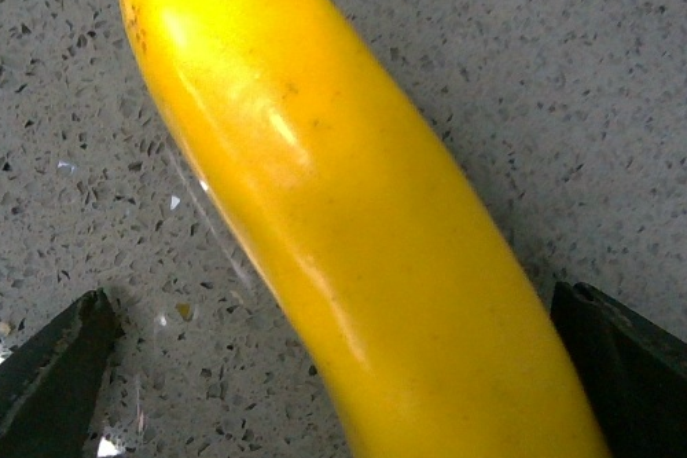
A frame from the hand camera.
Prompt: my fingertips and the yellow banana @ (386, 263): how far apart?
Response: about 0.029 meters

